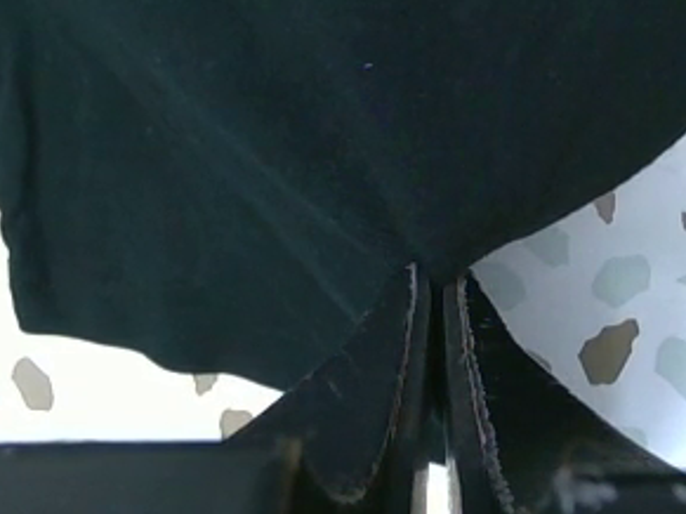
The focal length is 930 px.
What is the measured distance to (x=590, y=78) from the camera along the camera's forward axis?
0.206 metres

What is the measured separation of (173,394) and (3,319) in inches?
2.32

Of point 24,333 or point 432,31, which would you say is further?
point 24,333

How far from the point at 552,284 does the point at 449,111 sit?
0.052 m

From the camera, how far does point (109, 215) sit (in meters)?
0.265

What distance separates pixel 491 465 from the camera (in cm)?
7.7

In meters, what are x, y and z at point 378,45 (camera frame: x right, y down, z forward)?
(0.009, -0.050, 0.217)

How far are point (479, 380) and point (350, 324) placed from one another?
0.148m

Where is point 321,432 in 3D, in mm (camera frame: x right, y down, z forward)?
(-2, 16, 87)

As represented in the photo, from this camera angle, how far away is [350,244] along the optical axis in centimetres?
23.4

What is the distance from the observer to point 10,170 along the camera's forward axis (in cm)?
26.7

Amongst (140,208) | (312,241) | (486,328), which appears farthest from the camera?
(140,208)

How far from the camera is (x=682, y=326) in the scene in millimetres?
224

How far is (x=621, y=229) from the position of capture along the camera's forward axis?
221mm

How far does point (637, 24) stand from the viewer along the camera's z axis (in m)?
0.199

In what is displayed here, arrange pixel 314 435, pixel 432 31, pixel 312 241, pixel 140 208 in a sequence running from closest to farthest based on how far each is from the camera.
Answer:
pixel 314 435, pixel 432 31, pixel 312 241, pixel 140 208

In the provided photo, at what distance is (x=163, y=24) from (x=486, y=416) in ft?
0.554

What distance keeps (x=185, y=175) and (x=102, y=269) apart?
0.131ft

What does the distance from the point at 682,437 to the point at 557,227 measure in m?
0.064

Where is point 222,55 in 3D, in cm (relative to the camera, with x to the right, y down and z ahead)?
(-2.9, -5.0, 22.9)

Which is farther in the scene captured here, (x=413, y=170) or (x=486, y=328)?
(x=413, y=170)

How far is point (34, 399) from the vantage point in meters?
0.304

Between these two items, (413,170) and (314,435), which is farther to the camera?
(413,170)
